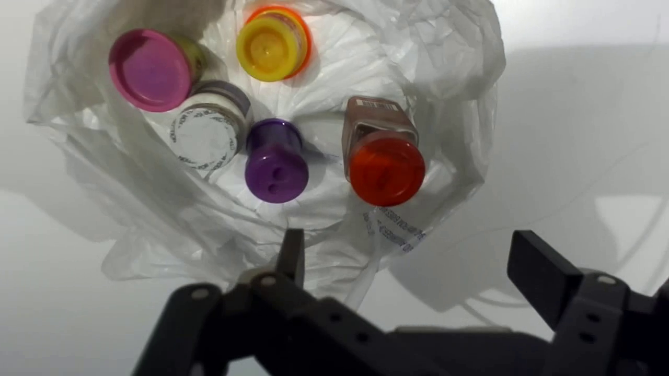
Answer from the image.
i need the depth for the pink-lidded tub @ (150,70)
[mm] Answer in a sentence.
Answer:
I'd say 244 millimetres.
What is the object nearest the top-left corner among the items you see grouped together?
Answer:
A tub with a pink lid
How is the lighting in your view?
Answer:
The light is uneven, with a bright white surface in places and soft shadows on the right and left.
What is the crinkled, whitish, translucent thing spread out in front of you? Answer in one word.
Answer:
Bag
